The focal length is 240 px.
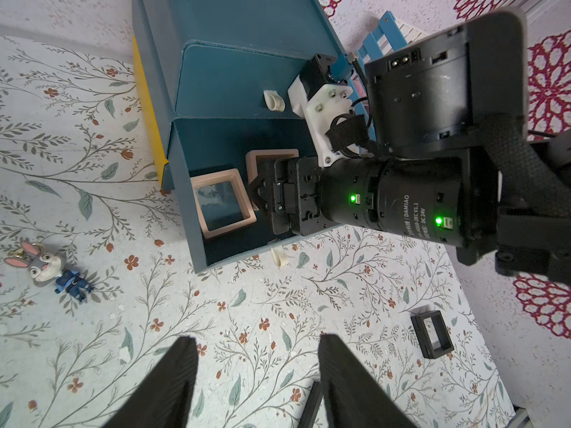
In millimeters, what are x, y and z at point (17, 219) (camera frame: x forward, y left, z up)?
(240, 300, -6)

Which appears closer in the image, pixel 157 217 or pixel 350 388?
pixel 350 388

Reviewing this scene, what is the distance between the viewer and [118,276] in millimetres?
271

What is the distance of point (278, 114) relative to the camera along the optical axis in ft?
0.90

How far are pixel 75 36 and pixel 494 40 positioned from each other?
1.743ft

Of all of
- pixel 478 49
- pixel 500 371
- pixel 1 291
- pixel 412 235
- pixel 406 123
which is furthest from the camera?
pixel 500 371

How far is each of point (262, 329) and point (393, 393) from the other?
264 mm

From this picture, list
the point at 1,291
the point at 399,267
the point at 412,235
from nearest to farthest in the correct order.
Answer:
the point at 412,235 < the point at 1,291 < the point at 399,267

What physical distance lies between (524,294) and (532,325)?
62 millimetres

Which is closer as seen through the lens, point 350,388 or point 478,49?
point 350,388

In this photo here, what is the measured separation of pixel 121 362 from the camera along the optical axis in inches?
9.77

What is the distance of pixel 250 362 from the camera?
32.0 cm

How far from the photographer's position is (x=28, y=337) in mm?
216

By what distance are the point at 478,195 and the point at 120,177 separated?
0.38m

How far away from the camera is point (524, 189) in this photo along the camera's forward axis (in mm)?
130

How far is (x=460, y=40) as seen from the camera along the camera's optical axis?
4.75 inches

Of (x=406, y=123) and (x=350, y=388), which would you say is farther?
(x=406, y=123)

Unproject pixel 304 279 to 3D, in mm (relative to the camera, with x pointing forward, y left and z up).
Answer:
(409, -30, -104)

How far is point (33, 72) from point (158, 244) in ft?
0.94

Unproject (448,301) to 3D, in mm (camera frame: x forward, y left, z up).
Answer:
(593, -374, -191)

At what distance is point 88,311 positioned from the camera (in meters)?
0.25

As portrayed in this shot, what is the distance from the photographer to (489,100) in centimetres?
12.5

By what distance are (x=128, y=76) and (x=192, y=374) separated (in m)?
0.45
